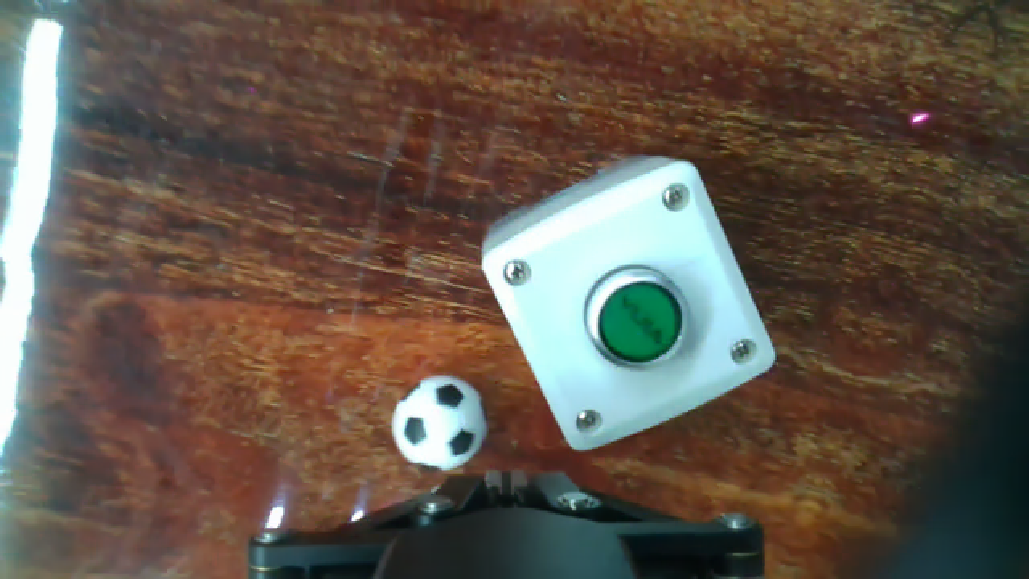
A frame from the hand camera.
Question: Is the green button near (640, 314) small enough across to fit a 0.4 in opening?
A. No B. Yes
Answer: A

